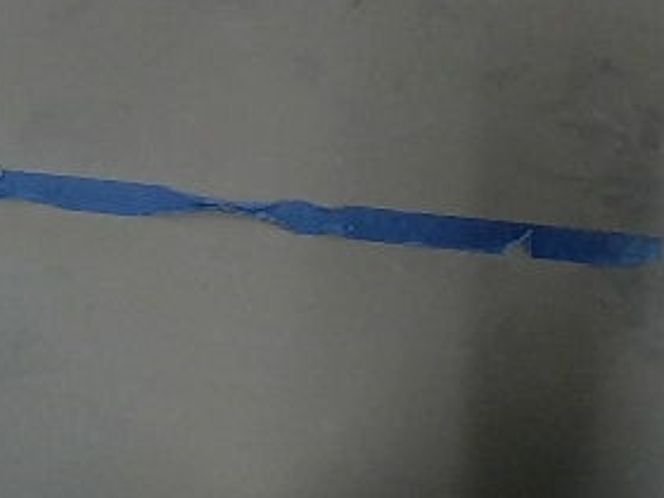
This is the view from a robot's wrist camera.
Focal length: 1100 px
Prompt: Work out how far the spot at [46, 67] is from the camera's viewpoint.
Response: Maybe 31.5 centimeters.

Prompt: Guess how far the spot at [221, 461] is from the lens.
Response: About 31.5 centimeters from the camera.

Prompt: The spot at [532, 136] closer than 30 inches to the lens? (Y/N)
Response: Y.

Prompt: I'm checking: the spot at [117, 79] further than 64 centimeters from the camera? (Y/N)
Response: N.

